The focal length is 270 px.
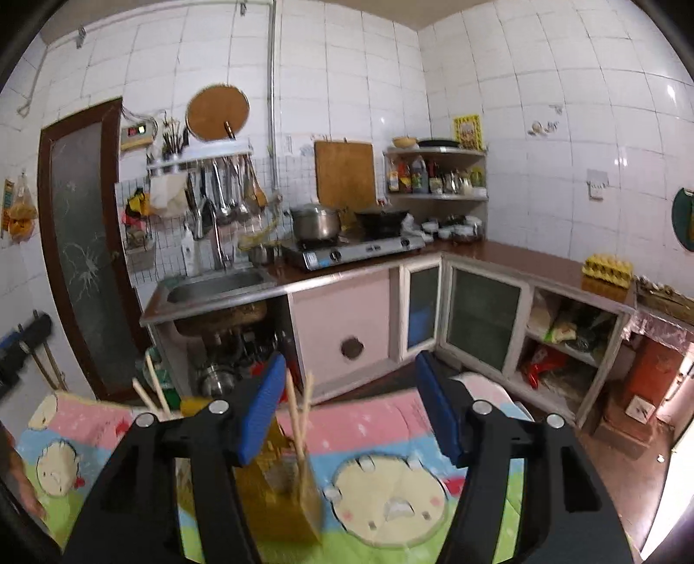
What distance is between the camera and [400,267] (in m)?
1.33

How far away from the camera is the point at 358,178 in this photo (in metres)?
1.69

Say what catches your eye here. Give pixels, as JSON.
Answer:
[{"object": "basket", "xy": [278, 490]}]

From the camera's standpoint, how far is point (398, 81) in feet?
5.42

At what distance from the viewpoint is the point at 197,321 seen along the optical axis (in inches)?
37.93

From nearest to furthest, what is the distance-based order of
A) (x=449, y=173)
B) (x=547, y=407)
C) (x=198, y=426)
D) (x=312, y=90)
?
(x=198, y=426), (x=547, y=407), (x=312, y=90), (x=449, y=173)

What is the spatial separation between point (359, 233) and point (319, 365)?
773mm

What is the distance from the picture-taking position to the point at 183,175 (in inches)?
42.34

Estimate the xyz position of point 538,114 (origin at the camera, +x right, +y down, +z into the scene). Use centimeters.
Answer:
(120.8, -108.4, 110.8)

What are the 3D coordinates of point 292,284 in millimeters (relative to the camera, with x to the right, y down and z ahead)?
(-222, -1, 1051)

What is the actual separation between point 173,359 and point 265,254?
0.73m

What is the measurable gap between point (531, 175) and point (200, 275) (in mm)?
2076

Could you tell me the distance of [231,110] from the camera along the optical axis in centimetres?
116.7

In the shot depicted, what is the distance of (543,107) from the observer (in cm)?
105.3

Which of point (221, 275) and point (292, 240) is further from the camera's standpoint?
point (292, 240)

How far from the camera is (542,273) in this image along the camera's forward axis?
1.00 m

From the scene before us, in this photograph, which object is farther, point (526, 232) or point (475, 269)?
point (526, 232)

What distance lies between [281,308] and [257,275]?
205mm
